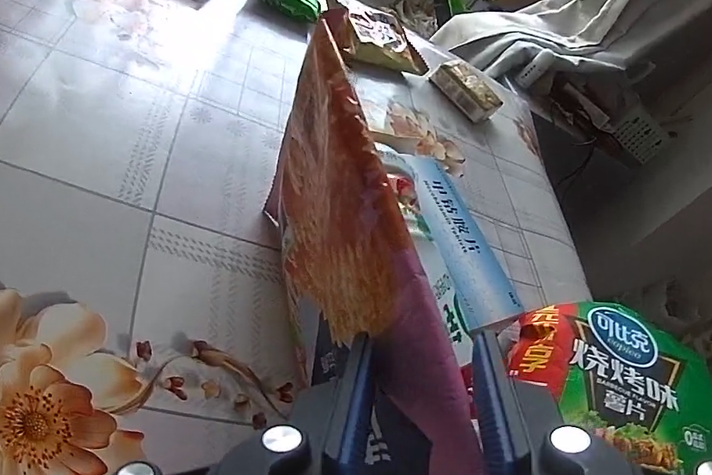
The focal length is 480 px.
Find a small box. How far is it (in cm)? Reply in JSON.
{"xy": [466, 89], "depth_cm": 49.9}
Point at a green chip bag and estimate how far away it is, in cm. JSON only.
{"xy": [637, 389], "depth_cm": 24.3}
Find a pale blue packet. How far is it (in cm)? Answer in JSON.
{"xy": [465, 248], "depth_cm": 30.6}
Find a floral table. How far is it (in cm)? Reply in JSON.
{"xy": [26, 177], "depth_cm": 17.3}
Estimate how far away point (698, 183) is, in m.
1.226
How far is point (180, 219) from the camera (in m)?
0.223
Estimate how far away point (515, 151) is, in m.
0.533
